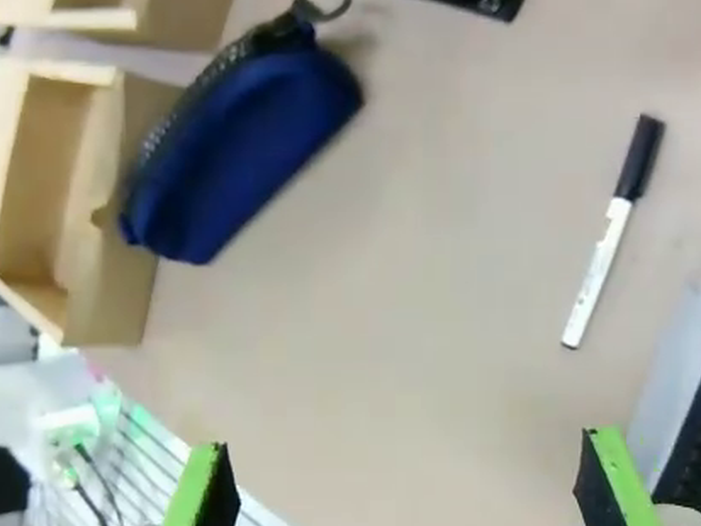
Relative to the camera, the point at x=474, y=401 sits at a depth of 14.6 inches.
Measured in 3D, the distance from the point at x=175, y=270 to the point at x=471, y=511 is 12.7 inches.
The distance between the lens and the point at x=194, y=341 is 20.3 inches.
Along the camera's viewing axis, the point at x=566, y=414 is 13.3 inches out.
